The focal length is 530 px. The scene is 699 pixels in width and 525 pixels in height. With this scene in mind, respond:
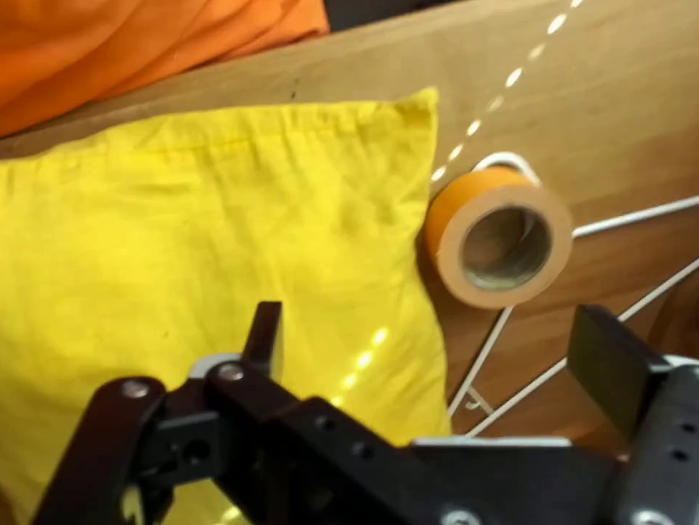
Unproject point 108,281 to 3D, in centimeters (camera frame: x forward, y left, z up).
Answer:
(37.8, 17.4, -1.4)

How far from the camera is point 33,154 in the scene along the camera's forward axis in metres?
0.42

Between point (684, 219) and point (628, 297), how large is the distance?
3.60 inches

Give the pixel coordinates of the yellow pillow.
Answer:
[180,240]

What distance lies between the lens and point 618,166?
1.665 ft

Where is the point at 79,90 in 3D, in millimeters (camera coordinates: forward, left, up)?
(389, 201, 128)

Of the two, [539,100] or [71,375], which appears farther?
[539,100]

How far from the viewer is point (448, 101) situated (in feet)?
1.51

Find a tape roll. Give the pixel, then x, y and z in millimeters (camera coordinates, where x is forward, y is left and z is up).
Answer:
[450, 207], at (454, -84, 46)

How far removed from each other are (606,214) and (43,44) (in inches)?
19.33

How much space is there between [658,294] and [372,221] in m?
0.35

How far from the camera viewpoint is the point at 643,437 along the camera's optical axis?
92mm

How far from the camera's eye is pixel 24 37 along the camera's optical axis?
1.076ft

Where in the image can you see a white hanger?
(661, 212)

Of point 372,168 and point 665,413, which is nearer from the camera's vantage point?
point 665,413

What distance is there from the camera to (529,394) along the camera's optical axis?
23.55 inches

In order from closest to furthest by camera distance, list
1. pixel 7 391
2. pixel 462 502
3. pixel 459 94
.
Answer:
pixel 462 502, pixel 7 391, pixel 459 94

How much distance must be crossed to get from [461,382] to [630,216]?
0.23m

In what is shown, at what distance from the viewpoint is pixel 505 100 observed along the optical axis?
1.532ft

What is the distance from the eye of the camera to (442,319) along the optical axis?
0.54 m
